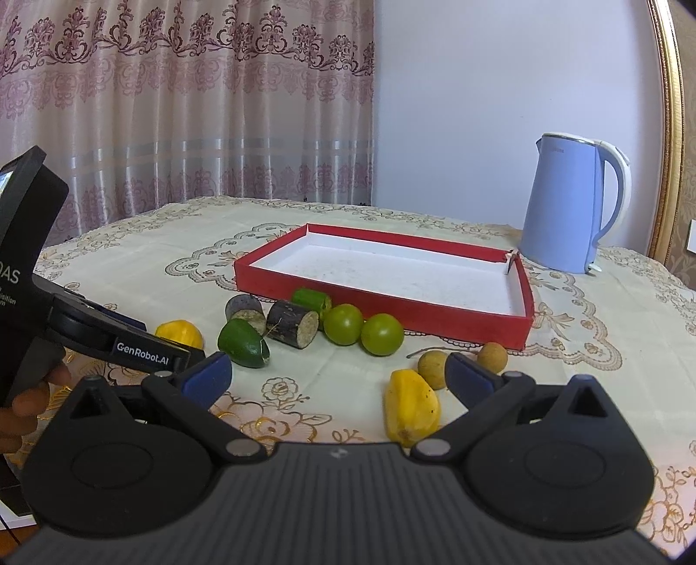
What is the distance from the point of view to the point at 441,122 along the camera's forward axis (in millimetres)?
1218

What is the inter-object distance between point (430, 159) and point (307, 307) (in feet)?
4.056

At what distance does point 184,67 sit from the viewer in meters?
0.879

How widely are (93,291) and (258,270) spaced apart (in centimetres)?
23.9

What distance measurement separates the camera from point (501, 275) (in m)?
0.414

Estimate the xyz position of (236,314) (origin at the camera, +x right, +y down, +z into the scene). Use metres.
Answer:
(-0.083, 0.032, 0.256)

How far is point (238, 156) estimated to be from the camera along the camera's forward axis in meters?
1.150

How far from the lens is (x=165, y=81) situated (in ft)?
2.693

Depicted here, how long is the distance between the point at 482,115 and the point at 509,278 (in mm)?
1014

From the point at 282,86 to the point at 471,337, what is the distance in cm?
116.8

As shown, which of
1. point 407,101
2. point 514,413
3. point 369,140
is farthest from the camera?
point 369,140

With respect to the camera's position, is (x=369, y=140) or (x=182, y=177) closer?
(x=182, y=177)

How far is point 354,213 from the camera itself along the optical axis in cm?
72.6

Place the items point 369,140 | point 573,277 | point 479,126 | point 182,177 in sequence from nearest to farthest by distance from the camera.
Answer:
point 573,277, point 182,177, point 479,126, point 369,140

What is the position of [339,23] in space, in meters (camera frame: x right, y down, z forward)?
(0.009, -1.132, 1.136)

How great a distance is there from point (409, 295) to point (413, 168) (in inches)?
45.53

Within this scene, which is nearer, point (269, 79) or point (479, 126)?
point (269, 79)

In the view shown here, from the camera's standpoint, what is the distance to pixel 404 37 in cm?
116.2

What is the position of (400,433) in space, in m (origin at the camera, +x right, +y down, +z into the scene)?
(0.036, 0.091, 0.169)

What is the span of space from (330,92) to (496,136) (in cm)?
72.7

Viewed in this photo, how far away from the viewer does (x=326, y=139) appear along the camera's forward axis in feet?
4.443

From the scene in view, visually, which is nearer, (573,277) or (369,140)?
(573,277)

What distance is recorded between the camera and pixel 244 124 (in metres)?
1.113
